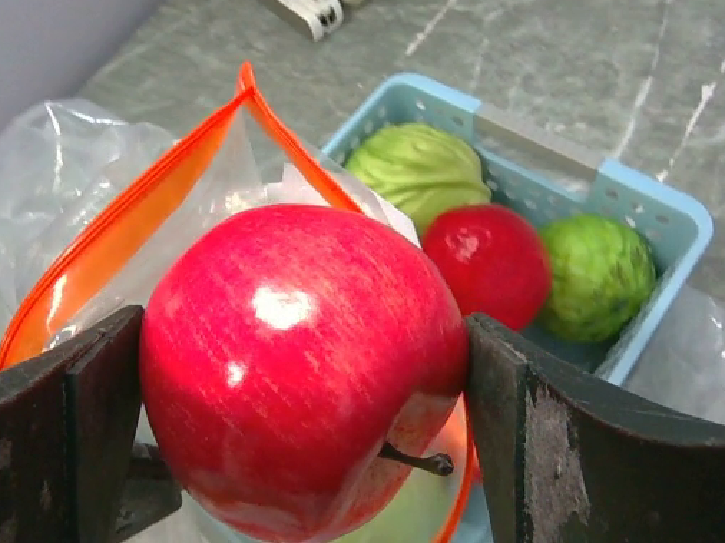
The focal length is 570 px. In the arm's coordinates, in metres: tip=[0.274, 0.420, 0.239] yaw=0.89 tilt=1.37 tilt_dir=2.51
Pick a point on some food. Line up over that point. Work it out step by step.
Food: pixel (305, 346)
Where the gripper would land: (318, 318)
Offset right in the image ≈ 0.007 m (measured parallel to the ground, though from here the point appears left of the landing spot)
Offset up in the image ≈ -0.019 m
Image right, in the arm's axes = (cos(yaw), sin(yaw)) = (cos(0.89), sin(0.89)) = (0.629, 0.777)
Image up, in the arm's axes = (-sin(yaw), cos(yaw)) = (-0.777, 0.629)
Move = offset right × image right + offset up × image up = 0.007 × (0.629, 0.777) + (-0.019) × (-0.777, 0.629) = (0.019, -0.007) m
New position = tip + move = (0.274, 0.420) + (0.019, -0.007) = (0.293, 0.413) m
Length of the move = √(0.019² + (-0.007)²) = 0.02025 m
Lined up already (within 0.02 m)? 0.02025 ≥ 0.02, so no
